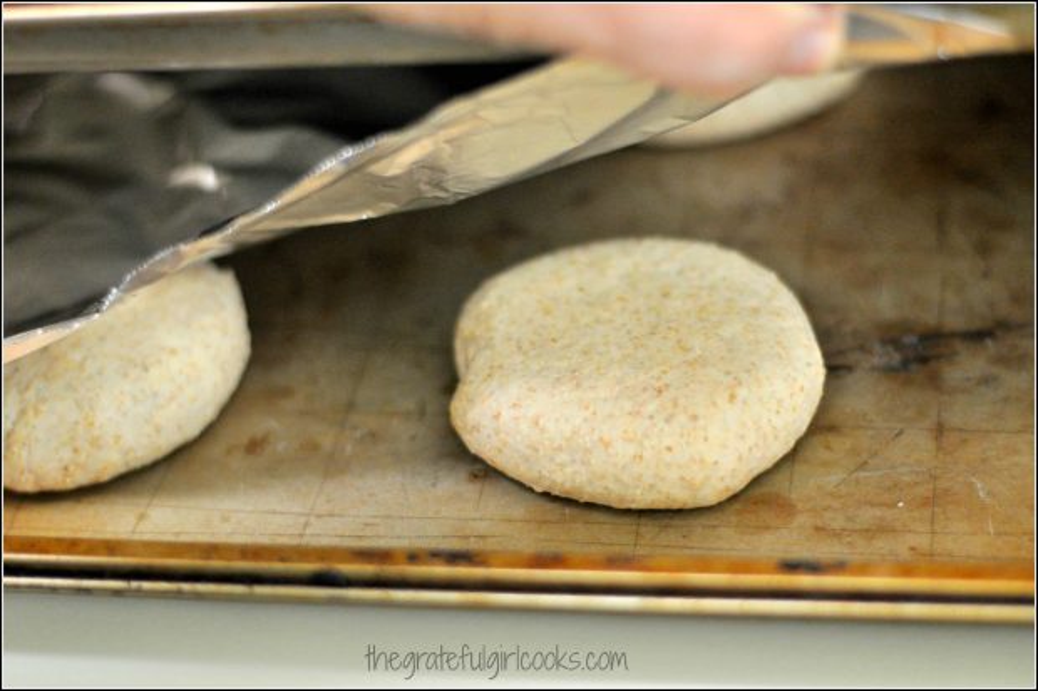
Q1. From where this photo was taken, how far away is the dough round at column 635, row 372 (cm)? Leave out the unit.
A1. 52.4

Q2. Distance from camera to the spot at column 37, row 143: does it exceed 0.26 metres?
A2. Yes.

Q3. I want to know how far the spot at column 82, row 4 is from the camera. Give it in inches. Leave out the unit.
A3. 18.0

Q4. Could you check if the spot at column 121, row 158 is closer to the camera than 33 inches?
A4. Yes.

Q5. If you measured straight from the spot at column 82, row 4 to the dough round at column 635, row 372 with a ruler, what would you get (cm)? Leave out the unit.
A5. 16.5

